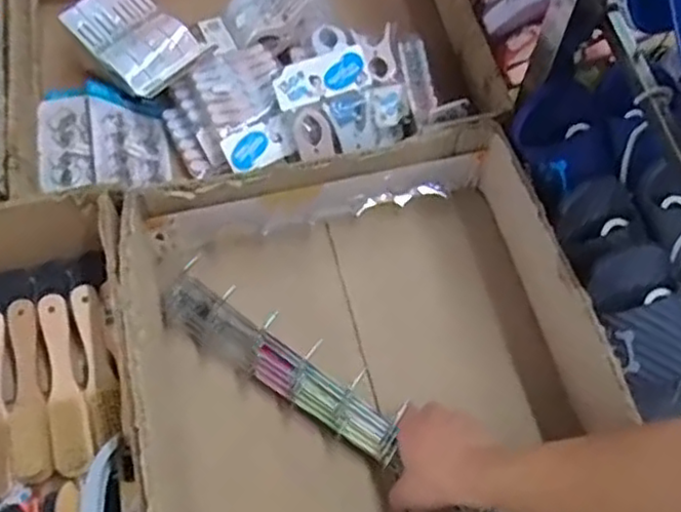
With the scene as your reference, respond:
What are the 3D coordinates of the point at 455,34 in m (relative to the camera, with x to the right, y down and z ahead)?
(0.161, -0.308, 0.963)

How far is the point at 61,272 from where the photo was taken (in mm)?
847

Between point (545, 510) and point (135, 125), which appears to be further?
point (135, 125)

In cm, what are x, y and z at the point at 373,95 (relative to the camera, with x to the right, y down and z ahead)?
(4.1, -19.6, 85.5)

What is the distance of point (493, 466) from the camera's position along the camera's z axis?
0.587m

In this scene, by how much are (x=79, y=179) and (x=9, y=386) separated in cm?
25.9

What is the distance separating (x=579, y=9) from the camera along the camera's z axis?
72.6 centimetres

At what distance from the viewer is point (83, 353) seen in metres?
0.788

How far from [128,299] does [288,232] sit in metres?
0.236

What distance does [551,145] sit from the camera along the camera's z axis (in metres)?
0.763

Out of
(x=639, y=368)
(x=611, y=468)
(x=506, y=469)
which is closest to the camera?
(x=611, y=468)

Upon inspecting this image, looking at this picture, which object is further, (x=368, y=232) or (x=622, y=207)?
(x=368, y=232)

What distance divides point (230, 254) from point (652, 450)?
51.6 cm

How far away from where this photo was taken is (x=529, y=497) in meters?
0.559

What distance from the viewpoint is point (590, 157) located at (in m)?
0.764

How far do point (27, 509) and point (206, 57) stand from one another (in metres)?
0.570

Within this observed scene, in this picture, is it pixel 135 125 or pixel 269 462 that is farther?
pixel 135 125

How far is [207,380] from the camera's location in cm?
77.9

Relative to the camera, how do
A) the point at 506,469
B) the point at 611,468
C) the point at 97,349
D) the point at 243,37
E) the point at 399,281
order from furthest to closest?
the point at 243,37, the point at 399,281, the point at 97,349, the point at 506,469, the point at 611,468

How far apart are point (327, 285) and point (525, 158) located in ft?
0.910

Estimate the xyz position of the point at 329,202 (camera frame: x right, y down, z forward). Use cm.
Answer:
(-1.3, -6.7, 88.0)

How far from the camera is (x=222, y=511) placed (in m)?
0.723

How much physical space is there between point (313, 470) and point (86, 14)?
65.9 cm
